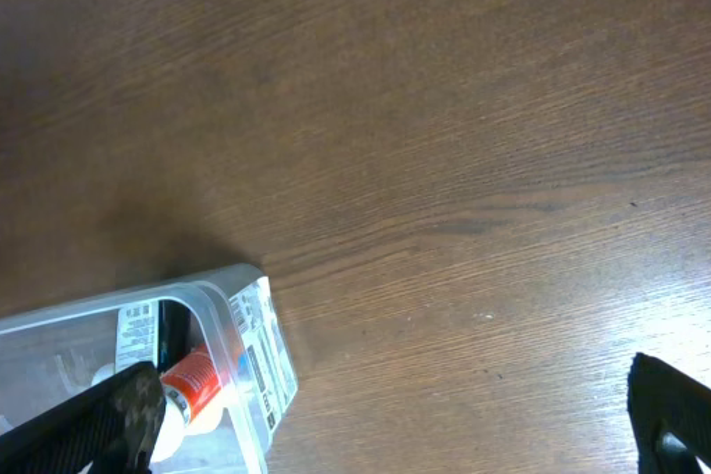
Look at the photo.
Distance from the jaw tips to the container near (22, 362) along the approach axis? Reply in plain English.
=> In the gripper's forward direction, the gap from the tips to the container measures 22.8 centimeters.
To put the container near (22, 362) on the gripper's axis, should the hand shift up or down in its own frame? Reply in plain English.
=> For pointing at the container near (22, 362), the required vertical shift in the gripper's frame is down.
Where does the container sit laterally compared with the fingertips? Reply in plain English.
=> The off-center distance of the container from the gripper centerline is 31.0 centimeters to the left.
